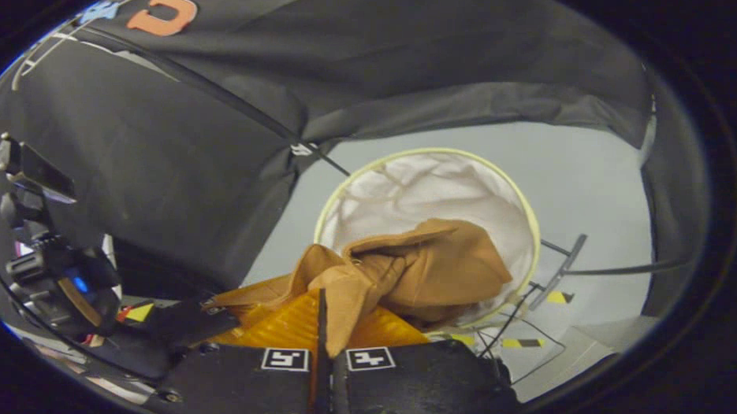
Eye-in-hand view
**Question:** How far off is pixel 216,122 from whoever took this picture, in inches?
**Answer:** Pixel 216,122 sits about 26.1 in away.

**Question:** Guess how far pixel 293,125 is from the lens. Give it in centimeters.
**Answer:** Estimated at 84.7 cm.

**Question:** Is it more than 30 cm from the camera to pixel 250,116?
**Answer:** Yep.

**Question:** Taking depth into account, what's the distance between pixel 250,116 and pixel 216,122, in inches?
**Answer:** ~5.1 in

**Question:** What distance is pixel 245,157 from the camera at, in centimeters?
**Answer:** Around 88.8 cm.

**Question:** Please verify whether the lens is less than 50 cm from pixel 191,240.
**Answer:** Nope.

